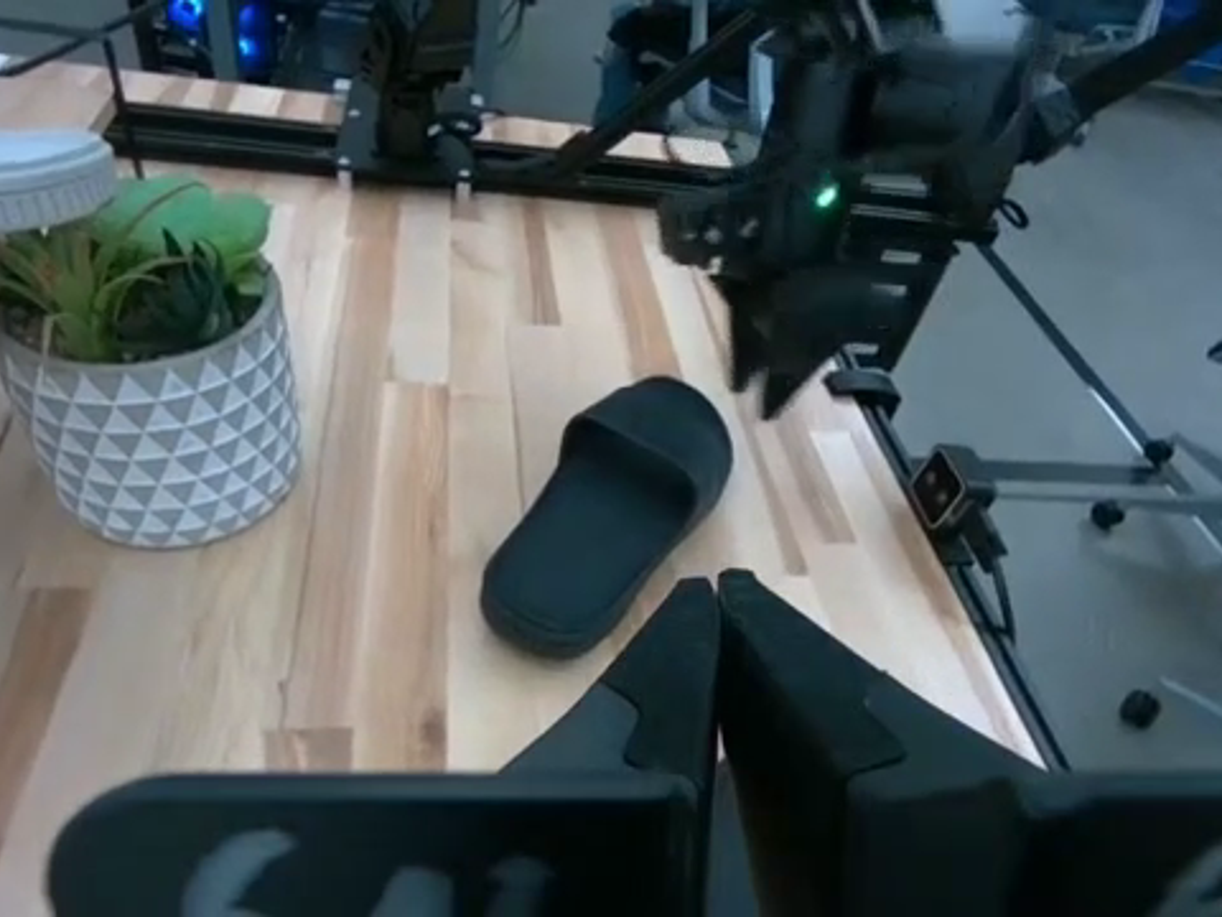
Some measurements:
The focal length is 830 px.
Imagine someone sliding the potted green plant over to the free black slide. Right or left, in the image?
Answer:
Right.
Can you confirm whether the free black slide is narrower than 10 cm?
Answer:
Yes.
